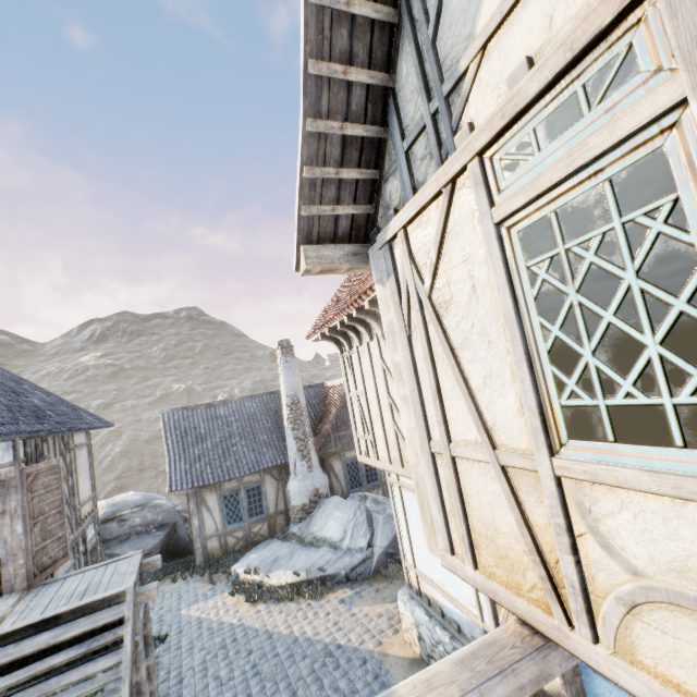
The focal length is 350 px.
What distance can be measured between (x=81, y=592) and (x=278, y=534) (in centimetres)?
899

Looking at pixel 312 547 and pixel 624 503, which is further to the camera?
pixel 312 547

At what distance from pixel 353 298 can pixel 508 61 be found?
392 centimetres

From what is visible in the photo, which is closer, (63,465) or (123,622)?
(123,622)

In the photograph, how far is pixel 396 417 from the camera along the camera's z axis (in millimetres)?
5953

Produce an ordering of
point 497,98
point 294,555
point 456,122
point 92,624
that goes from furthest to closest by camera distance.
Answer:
point 294,555, point 92,624, point 456,122, point 497,98

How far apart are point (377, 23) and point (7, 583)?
10.1m

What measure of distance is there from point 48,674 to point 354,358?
22.6ft

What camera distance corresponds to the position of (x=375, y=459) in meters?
6.94

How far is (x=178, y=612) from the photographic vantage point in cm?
1038

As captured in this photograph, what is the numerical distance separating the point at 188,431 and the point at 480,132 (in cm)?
1540

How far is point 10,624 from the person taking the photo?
17.3ft

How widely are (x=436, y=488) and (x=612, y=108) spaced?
2.67 meters

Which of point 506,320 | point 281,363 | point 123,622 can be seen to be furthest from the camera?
point 281,363

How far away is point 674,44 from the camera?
1.22m

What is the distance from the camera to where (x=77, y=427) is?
8656mm

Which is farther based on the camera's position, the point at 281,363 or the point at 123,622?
the point at 281,363

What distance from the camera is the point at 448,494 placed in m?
2.87

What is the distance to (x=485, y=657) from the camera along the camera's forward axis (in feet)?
6.65

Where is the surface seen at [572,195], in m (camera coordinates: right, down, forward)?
(1.05, -0.72, 1.64)

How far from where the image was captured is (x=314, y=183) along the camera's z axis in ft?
11.1

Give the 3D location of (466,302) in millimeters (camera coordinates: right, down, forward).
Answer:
(808, -316, 2383)

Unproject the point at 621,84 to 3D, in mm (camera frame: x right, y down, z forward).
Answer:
(1102, -1067, 1408)
